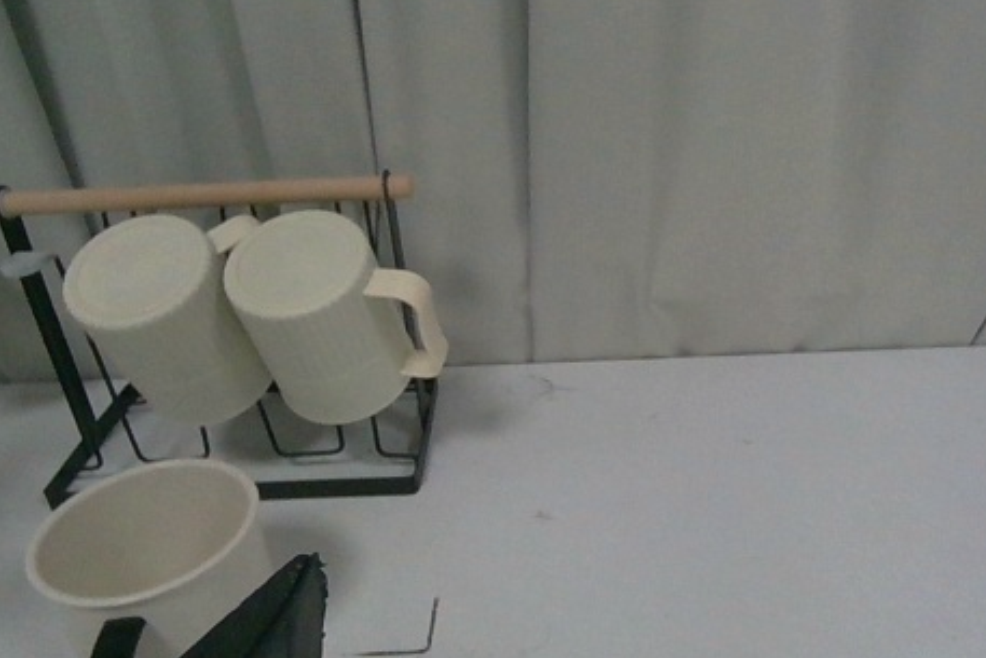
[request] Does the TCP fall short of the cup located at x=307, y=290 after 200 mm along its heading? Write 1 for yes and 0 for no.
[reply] 1
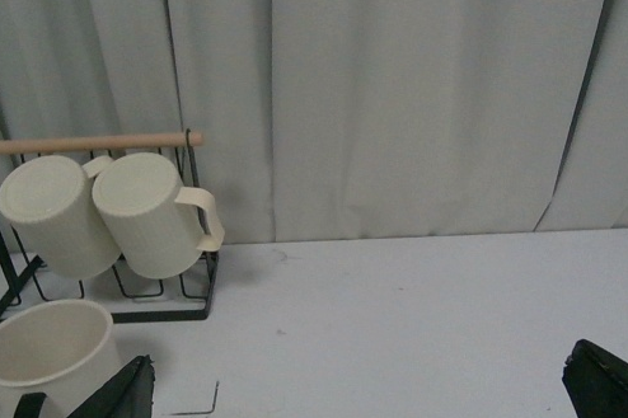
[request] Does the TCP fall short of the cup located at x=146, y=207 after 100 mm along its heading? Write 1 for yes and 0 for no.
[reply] 1
